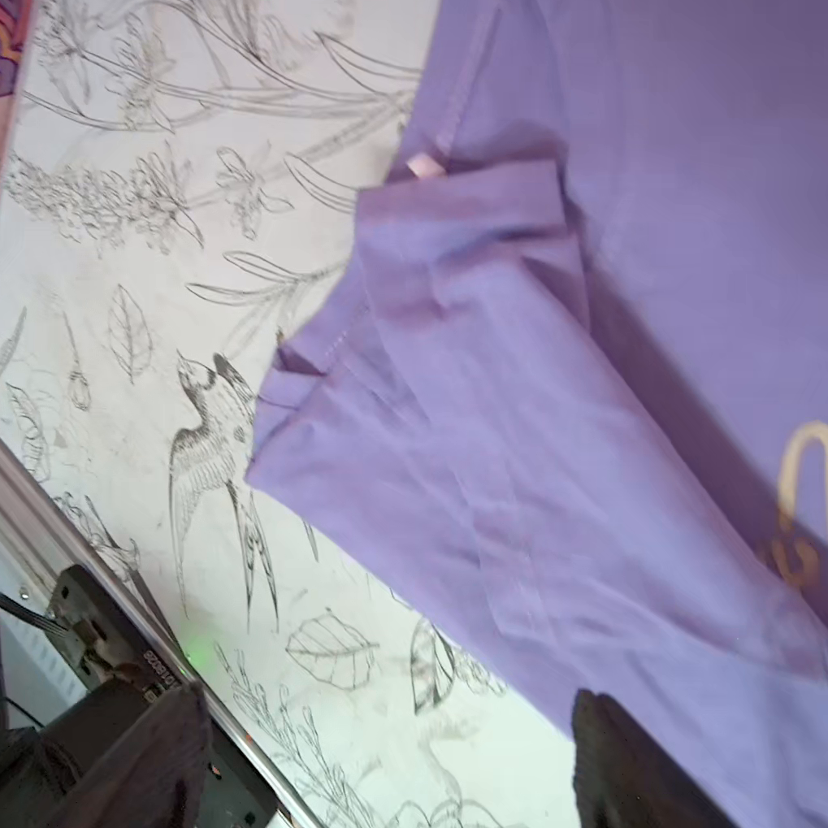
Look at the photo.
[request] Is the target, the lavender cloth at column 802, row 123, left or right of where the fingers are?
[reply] It's right for the lavender cloth at column 802, row 123.
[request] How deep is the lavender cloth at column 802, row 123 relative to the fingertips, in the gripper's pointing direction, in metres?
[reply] About 0.114 metres.
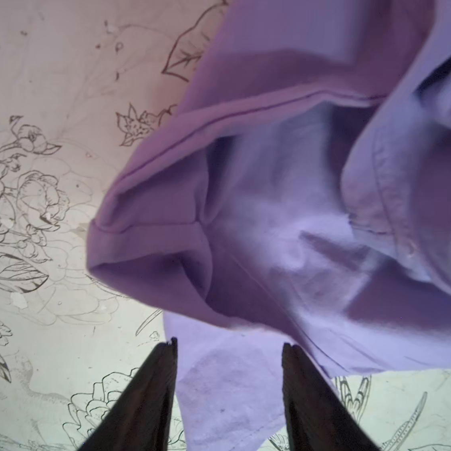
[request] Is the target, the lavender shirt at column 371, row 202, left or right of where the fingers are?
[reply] It's right for the lavender shirt at column 371, row 202.
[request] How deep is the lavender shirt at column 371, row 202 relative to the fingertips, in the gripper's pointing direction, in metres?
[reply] About 0.036 metres.
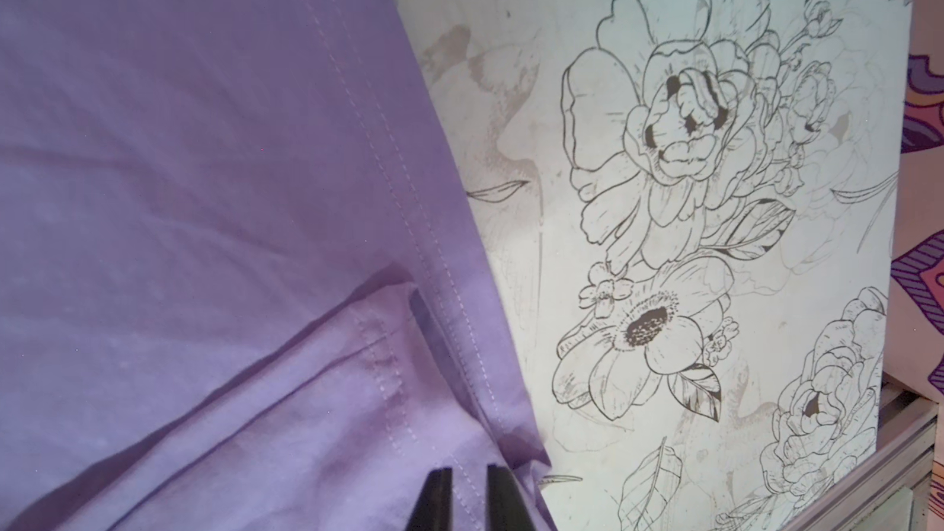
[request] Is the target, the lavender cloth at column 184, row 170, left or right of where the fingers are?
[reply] It's left for the lavender cloth at column 184, row 170.
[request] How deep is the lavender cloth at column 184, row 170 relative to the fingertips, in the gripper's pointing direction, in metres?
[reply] About 0.040 metres.
